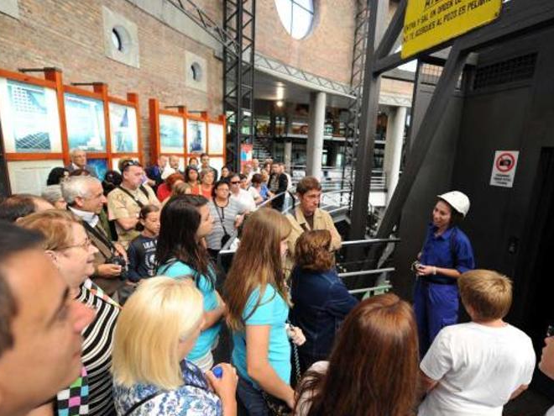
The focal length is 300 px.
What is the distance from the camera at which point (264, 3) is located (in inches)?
495

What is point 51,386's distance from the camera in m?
0.64

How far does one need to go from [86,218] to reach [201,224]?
56.7 inches

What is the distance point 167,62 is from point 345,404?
33.5 feet

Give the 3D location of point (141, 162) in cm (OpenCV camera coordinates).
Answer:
(-347, -117, 804)

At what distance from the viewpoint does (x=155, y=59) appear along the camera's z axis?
881 cm

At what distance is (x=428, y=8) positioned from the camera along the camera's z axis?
2.40 m

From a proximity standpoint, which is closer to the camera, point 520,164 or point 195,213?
point 195,213

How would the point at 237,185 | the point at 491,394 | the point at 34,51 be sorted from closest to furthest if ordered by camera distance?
the point at 491,394, the point at 237,185, the point at 34,51

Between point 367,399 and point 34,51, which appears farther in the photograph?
point 34,51

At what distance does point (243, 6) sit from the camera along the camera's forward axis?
36.5ft

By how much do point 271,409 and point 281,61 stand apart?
14.1 metres

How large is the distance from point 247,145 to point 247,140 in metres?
1.19

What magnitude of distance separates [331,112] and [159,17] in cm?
2202

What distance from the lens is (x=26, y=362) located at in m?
0.56

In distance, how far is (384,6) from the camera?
10.4 ft

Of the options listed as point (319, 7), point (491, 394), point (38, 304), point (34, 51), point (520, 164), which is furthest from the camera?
point (319, 7)

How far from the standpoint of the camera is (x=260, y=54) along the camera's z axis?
12.4m

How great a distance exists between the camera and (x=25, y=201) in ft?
7.62

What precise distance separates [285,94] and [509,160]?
53.8 feet

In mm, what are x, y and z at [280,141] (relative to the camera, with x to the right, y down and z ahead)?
(420, -5954, 27283)

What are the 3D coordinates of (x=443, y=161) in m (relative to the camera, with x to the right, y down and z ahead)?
(1.93, -0.53, 3.40)

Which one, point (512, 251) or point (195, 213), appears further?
point (512, 251)
